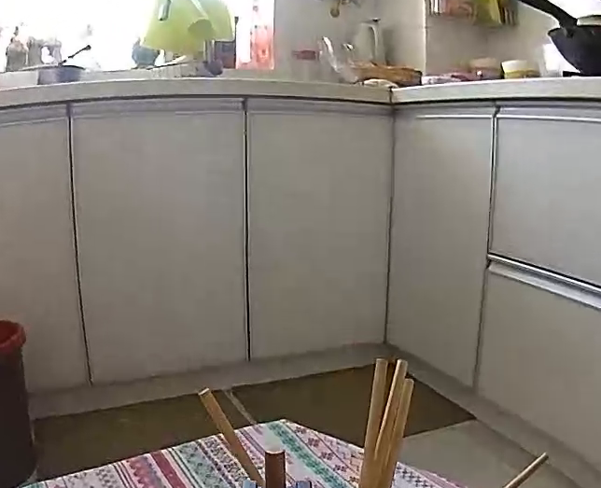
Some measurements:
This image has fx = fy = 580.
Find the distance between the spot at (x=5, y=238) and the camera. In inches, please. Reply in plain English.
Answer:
The depth is 45.0 inches.
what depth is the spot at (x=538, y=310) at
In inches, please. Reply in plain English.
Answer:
Depth: 42.3 inches.
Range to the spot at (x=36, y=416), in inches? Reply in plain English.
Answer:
Close to 48.6 inches.
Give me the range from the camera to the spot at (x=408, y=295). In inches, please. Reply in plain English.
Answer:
Maybe 58.7 inches.
